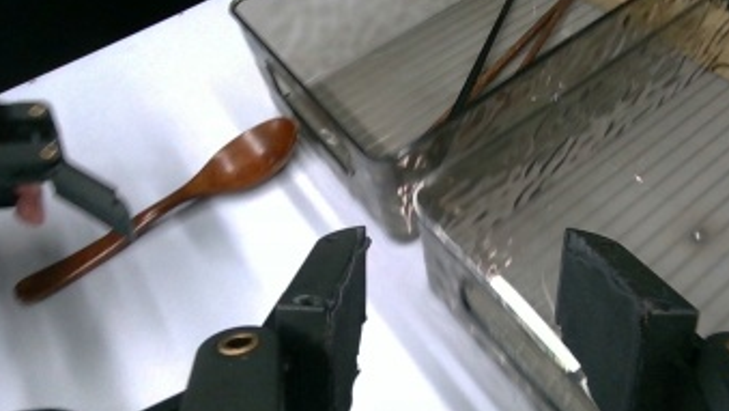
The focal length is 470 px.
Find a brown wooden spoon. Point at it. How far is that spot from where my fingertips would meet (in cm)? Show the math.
Where the fingertips would meet: at (453, 255), depth ≈ 11.2 cm
Brown wooden spoon: at (164, 201), depth ≈ 28.1 cm
Forward = object depth - fingertip depth = 28.1 - 11.2 = 16.9 cm
Right of the fingertips ≈ -16.1 cm
Down from the fingertips ≈ -2.3 cm
Total distance = sqrt(forward^2 + right^2 + down^2) = sqrt(16.9^2 + (-16.1)^2 + (-2.3)^2) = 23.5 cm
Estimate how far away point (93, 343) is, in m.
0.252
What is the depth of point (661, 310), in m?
0.069
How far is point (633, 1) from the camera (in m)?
0.238
